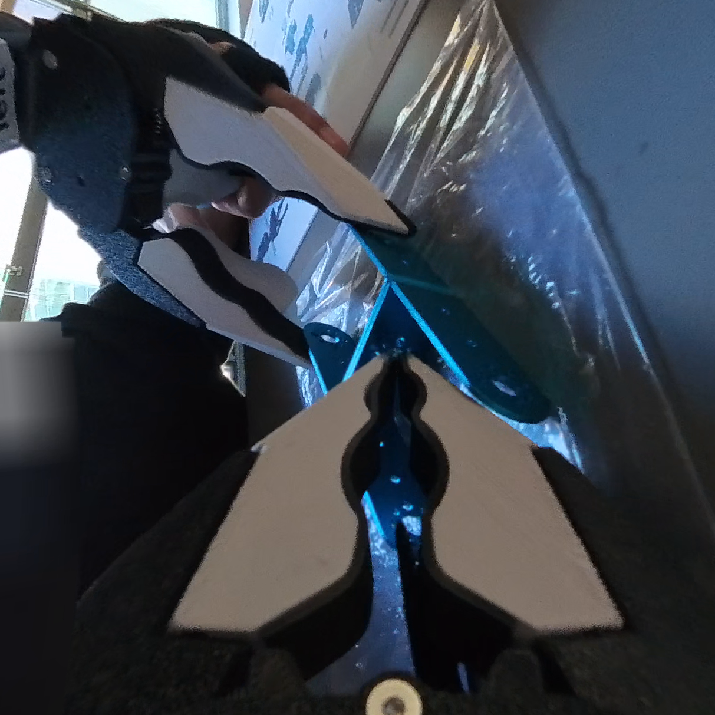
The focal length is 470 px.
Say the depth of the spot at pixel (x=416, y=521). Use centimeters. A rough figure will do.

14 cm

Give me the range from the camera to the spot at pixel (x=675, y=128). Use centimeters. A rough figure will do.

10 cm

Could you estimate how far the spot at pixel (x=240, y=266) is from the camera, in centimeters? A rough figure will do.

24 cm

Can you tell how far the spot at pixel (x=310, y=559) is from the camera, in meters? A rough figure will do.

0.07 m

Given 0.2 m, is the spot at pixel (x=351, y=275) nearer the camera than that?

no

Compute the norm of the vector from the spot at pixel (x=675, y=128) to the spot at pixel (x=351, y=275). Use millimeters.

156 mm

